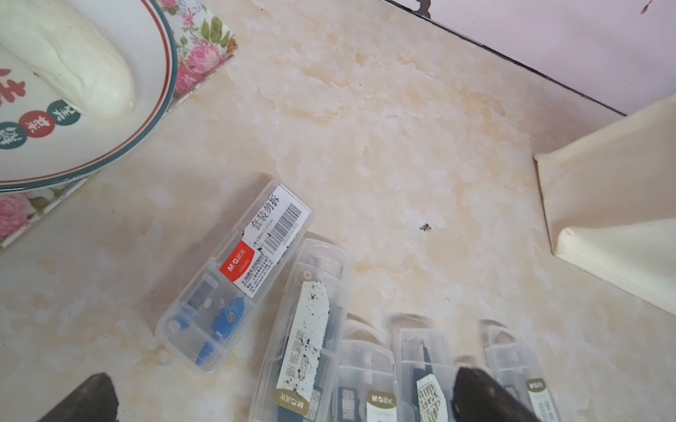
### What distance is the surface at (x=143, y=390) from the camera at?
Approx. 7.2in

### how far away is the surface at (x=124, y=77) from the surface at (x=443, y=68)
Approx. 14.9in

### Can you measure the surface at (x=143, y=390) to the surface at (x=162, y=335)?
Approx. 1.1in

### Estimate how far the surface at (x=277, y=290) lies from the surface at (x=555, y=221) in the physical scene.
Approx. 12.5in

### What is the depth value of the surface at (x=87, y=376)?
Approx. 6.7in

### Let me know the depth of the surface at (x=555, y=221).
Approx. 16.5in

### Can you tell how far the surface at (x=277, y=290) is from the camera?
Approx. 9.7in

